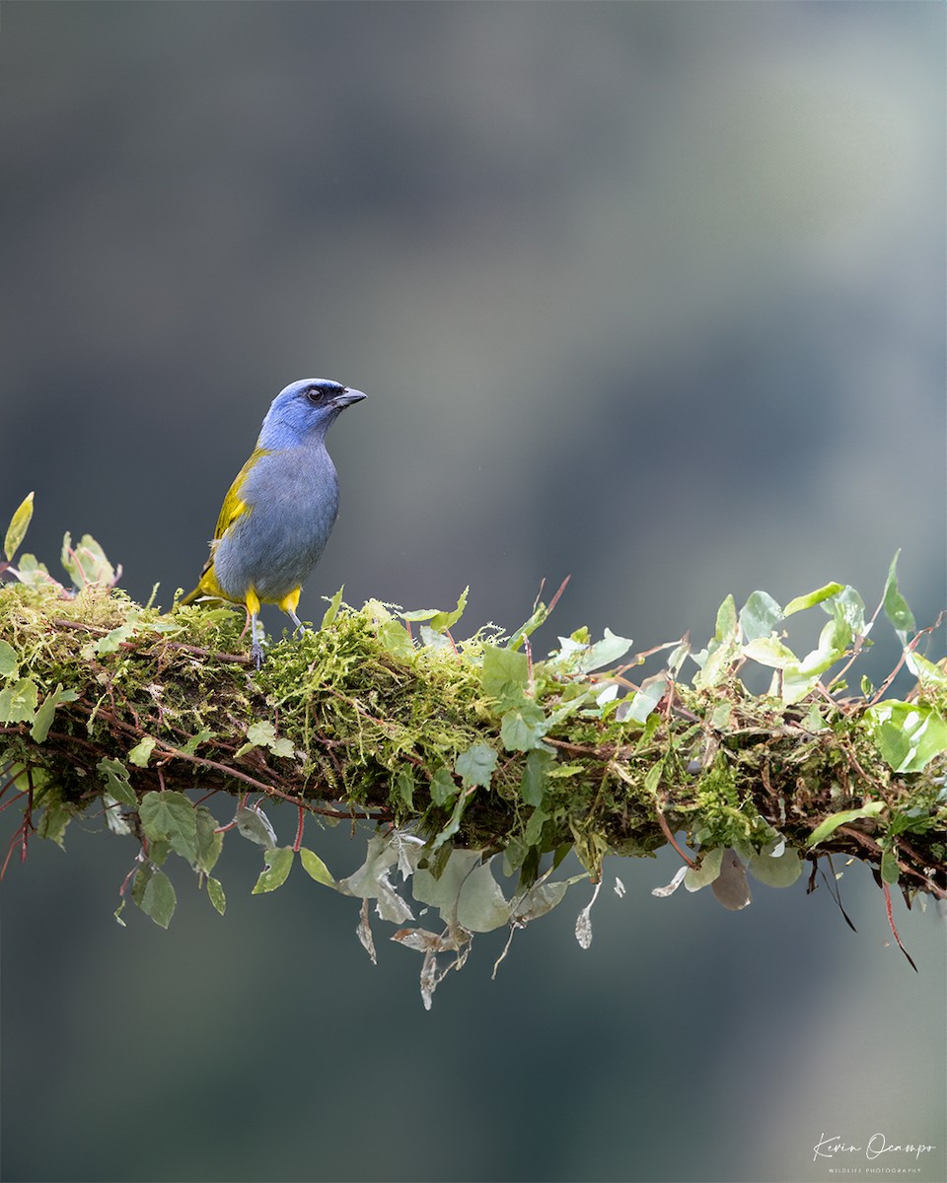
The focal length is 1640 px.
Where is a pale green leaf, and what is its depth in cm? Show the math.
Position in the image: (898, 603)
Opposite edges: (895, 551), (904, 639)
Span in the image = √((904 - 895)² + (639 - 551)²) = 88 px
Real span ≈ 4.7 cm
Distance from the camera = focal length × real span / span in the image = 1640 × 4.7 / 88 = 87.6 cm
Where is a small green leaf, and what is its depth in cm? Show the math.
Position in the image: (720, 649)
Opposite edges: (706, 688), (732, 596)
Span in the image = √((732 - 706)² + (688 - 596)²) = 96 px
Real span ≈ 5.2 cm
Distance from the camera = focal length × real span / span in the image = 1640 × 5.2 / 96 = 88.8 cm
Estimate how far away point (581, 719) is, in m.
0.870
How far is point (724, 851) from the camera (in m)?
0.882
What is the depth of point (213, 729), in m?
0.892
